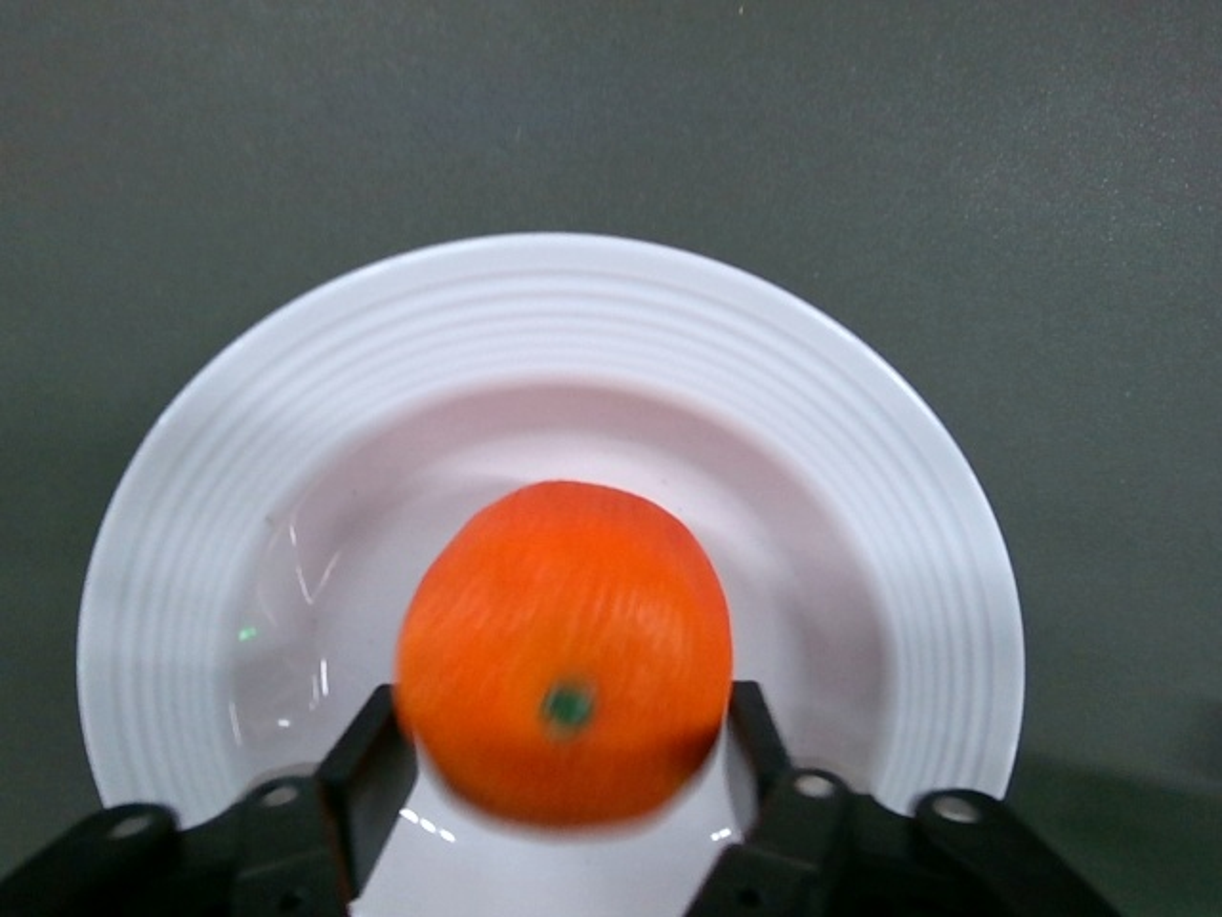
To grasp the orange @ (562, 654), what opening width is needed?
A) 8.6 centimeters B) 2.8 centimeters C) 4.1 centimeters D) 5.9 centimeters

D) 5.9 centimeters

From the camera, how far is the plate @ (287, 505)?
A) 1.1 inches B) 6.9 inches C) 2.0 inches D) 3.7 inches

B) 6.9 inches

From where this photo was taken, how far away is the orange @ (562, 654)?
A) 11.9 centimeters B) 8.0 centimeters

A) 11.9 centimeters

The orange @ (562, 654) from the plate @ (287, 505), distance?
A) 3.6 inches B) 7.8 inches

A) 3.6 inches

